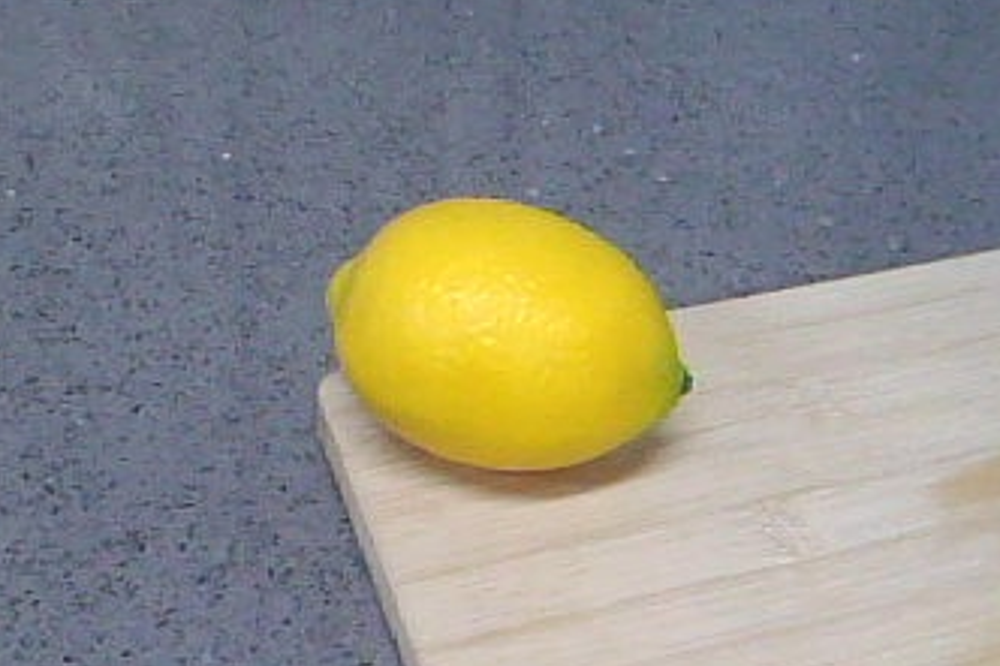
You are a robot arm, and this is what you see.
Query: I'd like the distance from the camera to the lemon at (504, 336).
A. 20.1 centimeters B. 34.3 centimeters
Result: B
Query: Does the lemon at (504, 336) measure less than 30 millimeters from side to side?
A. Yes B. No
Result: B
